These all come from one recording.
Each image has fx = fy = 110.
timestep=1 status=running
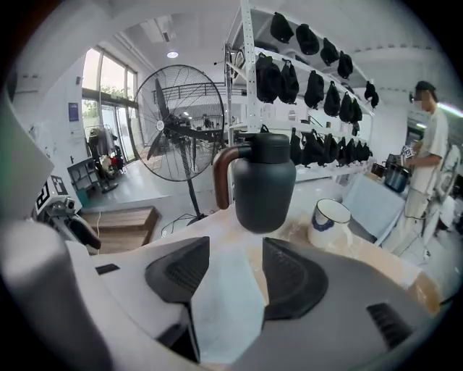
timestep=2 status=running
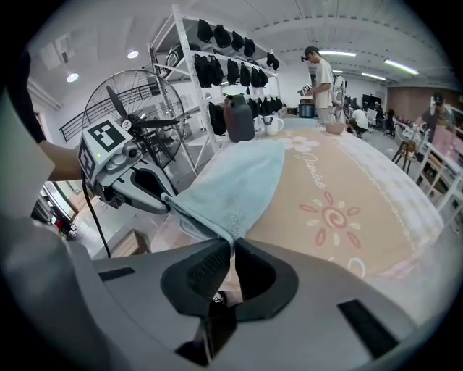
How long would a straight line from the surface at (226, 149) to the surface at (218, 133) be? approx. 506 millimetres
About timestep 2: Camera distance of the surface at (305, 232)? approx. 135 millimetres
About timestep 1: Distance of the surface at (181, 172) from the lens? approx. 765 millimetres
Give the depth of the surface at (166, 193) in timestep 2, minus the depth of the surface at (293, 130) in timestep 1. -396 millimetres
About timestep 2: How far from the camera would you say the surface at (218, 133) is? approx. 876 millimetres
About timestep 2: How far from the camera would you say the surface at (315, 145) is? approx. 341 millimetres
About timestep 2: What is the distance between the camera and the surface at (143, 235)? approx. 1030 millimetres
